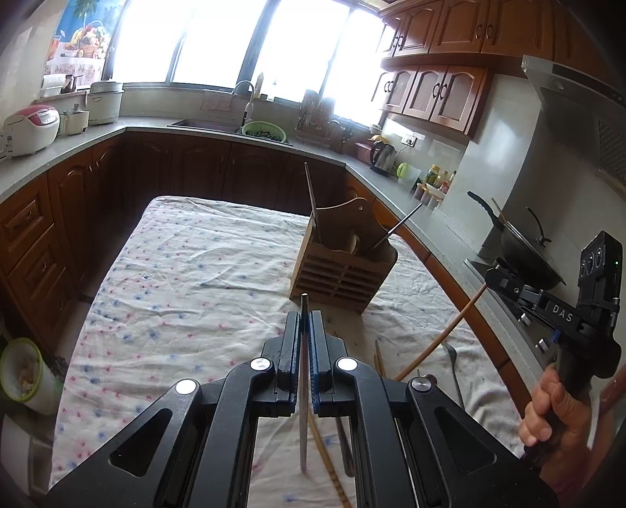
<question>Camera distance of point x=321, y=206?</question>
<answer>158.0 cm</answer>
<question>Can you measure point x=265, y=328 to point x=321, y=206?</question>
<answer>132.6 cm</answer>
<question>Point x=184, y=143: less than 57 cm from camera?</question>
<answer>no</answer>
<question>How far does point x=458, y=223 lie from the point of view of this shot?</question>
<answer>95.2 cm</answer>
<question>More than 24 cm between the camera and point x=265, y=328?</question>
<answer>yes</answer>
